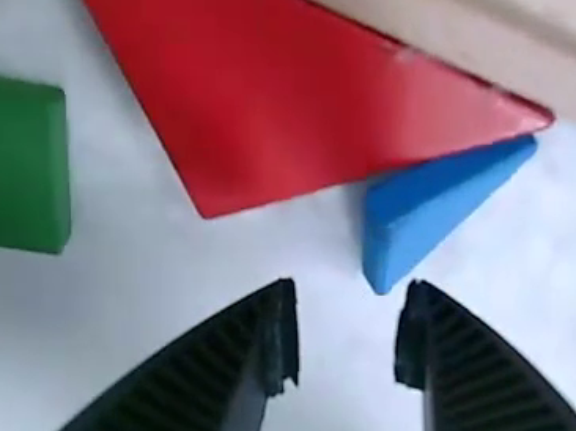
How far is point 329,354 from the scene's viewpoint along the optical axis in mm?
173

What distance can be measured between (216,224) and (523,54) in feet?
0.228

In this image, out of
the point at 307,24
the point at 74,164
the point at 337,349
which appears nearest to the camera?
the point at 307,24

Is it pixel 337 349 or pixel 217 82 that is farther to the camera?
pixel 337 349

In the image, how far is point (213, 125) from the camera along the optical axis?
0.410 feet

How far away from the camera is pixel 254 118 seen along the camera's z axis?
0.124 m

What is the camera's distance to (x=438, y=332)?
0.112 m

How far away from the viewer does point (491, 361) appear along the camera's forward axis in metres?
0.104

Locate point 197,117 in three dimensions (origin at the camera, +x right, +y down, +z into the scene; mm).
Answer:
(-16, -17, 124)

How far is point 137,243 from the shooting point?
15.3cm

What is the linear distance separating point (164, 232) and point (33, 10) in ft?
0.166

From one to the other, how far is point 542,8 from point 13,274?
121mm

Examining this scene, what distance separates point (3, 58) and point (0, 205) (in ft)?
0.094

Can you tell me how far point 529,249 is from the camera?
0.488 ft

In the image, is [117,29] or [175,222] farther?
[175,222]

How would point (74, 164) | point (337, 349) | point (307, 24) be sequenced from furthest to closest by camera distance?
point (337, 349) > point (74, 164) > point (307, 24)

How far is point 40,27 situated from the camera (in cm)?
12.3

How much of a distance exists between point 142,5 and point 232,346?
0.055 metres

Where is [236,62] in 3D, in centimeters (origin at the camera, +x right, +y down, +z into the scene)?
(-0.8, -2.5, 11.7)

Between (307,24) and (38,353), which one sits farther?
(38,353)

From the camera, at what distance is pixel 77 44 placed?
4.92 inches

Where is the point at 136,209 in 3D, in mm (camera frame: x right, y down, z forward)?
(-31, -1, 147)

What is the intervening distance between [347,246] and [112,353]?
0.066 m
